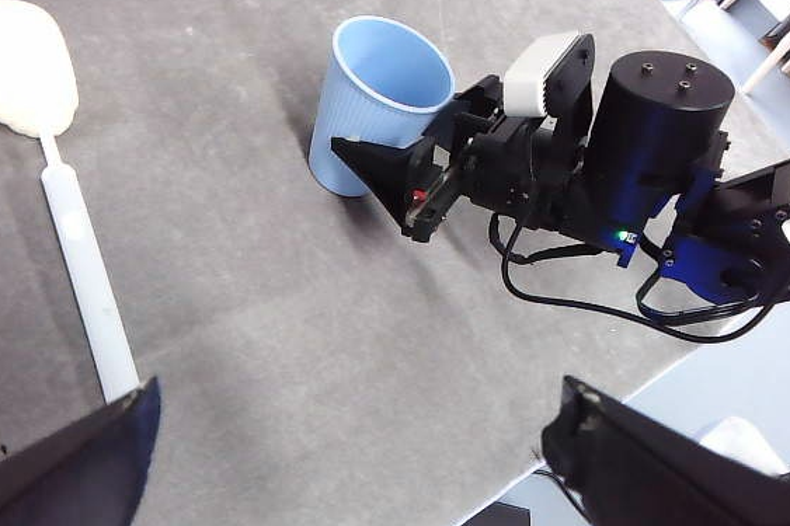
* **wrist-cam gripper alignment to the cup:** 0.7 centimeters right, 3.2 centimeters up
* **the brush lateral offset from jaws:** 16.6 centimeters left
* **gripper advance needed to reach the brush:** 24.0 centimeters
